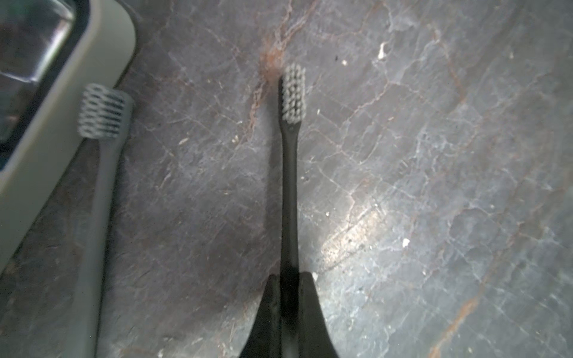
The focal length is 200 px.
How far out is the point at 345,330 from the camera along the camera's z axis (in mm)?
112

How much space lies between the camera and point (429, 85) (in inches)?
4.12

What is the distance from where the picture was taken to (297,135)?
0.315 feet

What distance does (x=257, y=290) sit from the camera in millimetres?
105

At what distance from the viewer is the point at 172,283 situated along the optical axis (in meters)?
0.101

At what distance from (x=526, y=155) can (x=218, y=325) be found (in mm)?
192

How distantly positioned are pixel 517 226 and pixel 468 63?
0.093 m

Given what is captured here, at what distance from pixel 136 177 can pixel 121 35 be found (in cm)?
5.6

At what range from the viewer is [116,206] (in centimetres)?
9.5

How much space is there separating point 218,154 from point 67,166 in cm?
6.8

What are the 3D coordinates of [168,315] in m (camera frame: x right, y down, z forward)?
(-0.062, 0.068, 0.102)

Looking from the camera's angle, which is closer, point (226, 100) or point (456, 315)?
point (226, 100)

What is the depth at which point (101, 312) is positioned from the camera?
0.099 metres

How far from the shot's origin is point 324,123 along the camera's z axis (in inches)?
3.98

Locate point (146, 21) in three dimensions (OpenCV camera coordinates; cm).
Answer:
(-6.4, -6.4, 9.0)

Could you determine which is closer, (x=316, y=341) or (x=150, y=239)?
(x=316, y=341)
